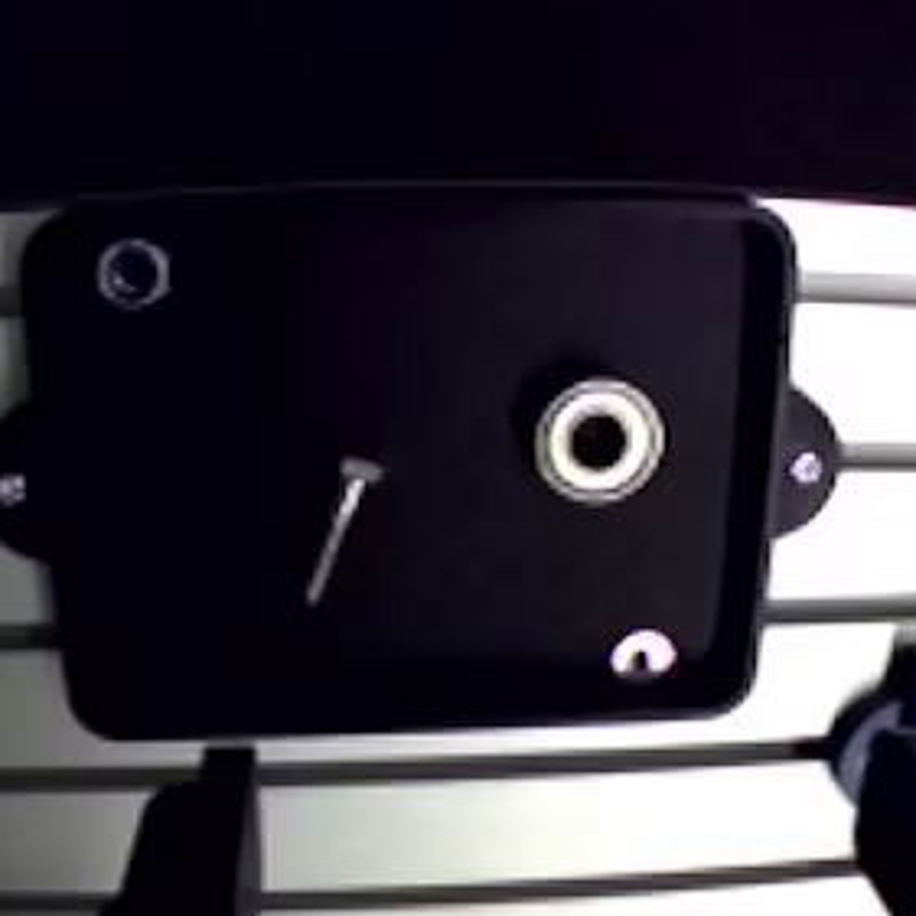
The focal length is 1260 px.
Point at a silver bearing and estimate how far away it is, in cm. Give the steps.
Location: (601, 431)
Edges: (599, 379), (599, 503)
Apparent size = 503 - 379 = 124 px
Physical size ≈ 3.4 cm
Distance from the camera = focal length · physical size / apparent size = 1260 · 3.4 / 124 = 34.5 cm
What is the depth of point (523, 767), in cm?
39.1
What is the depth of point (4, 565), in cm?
35.4
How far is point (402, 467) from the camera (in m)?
0.33
